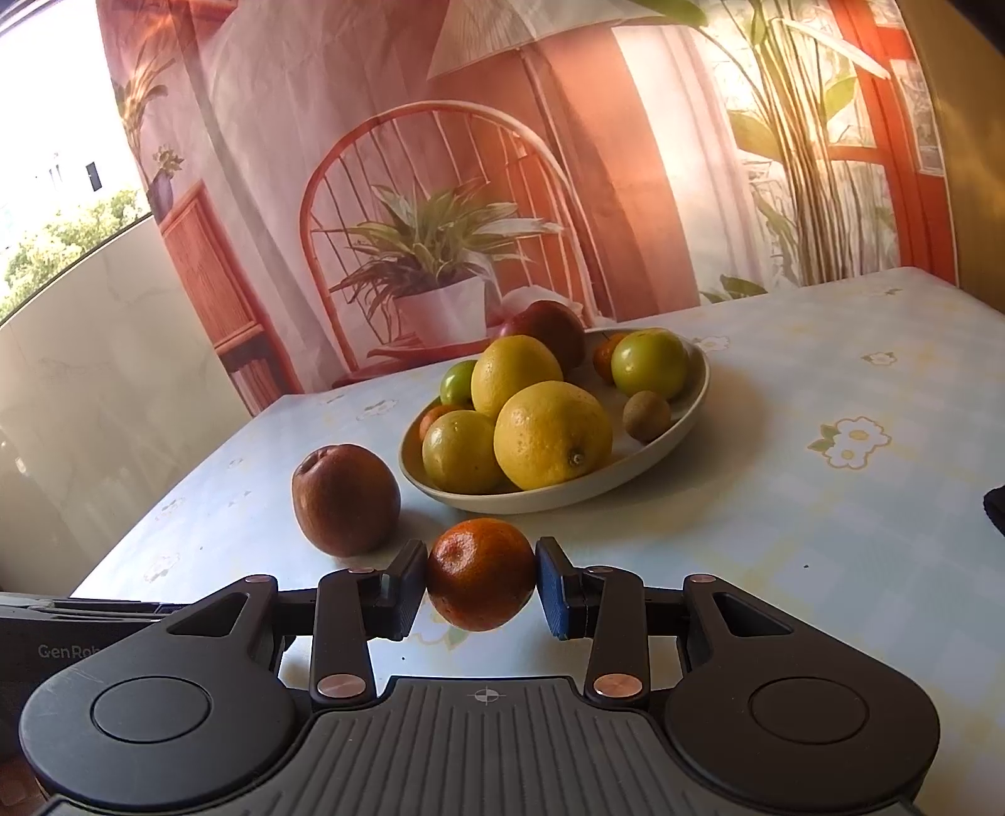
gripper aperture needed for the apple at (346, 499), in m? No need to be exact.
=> around 0.06 m
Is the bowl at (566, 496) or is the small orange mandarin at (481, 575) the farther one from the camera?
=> the bowl
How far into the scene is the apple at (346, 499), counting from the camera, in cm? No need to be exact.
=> around 23 cm
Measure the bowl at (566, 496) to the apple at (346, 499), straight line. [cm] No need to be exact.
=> around 11 cm
